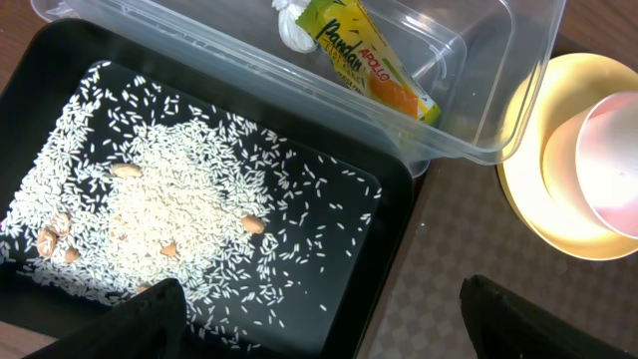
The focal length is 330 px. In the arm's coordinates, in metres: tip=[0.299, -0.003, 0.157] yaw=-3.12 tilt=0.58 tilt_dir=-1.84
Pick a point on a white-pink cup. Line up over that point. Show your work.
White-pink cup: pixel (590, 156)
Spot straight below the gripper: (280, 240)
Gap right in the image ~ 0.271 m
Gap up in the image ~ 0.074 m
Image right, in the arm's axes = (cos(yaw), sin(yaw)) = (cos(-3.12), sin(-3.12)) = (-1.000, -0.022)
Image up, in the arm's axes = (-sin(yaw), cos(yaw)) = (0.022, -1.000)
Move = gap right * image right + gap up * image up = 0.271 * (-1.000, -0.022) + 0.074 * (0.022, -1.000) = (-0.269, -0.080) m
New position = tip + move = (0.299, -0.003) + (-0.269, -0.080) = (0.030, -0.083) m
Length of the move = sqrt((-0.269)**2 + (-0.080)**2) = 0.281 m
Lined up before the move (within 0.02 m)? 0.281 >= 0.02, so no
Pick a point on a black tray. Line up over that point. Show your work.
Black tray: pixel (72, 44)
Spot straight below the gripper: (280, 240)
Gap right in the image ~ -0.148 m
Gap up in the image ~ 0.136 m
Image right, in the arm's axes = (cos(yaw), sin(yaw)) = (cos(-3.12), sin(-3.12)) = (-1.000, -0.022)
Image up, in the arm's axes = (-sin(yaw), cos(yaw)) = (0.022, -1.000)
Move = gap right * image right + gap up * image up = -0.148 * (-1.000, -0.022) + 0.136 * (0.022, -1.000) = (0.151, -0.133) m
New position = tip + move = (0.299, -0.003) + (0.151, -0.133) = (0.450, -0.136) m
Length of the move = sqrt(0.151**2 + (-0.133)**2) = 0.201 m
Lined up before the move (within 0.02 m)? 0.201 >= 0.02, so no
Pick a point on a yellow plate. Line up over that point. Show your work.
Yellow plate: pixel (585, 76)
Spot straight below the gripper: (280, 240)
Gap right in the image ~ 0.286 m
Gap up in the image ~ 0.155 m
Image right, in the arm's axes = (cos(yaw), sin(yaw)) = (cos(-3.12), sin(-3.12)) = (-1.000, -0.022)
Image up, in the arm's axes = (-sin(yaw), cos(yaw)) = (0.022, -1.000)
Move = gap right * image right + gap up * image up = 0.286 * (-1.000, -0.022) + 0.155 * (0.022, -1.000) = (-0.283, -0.161) m
New position = tip + move = (0.299, -0.003) + (-0.283, -0.161) = (0.016, -0.164) m
Length of the move = sqrt((-0.283)**2 + (-0.161)**2) = 0.326 m
Lined up before the move (within 0.02 m)? 0.326 >= 0.02, so no
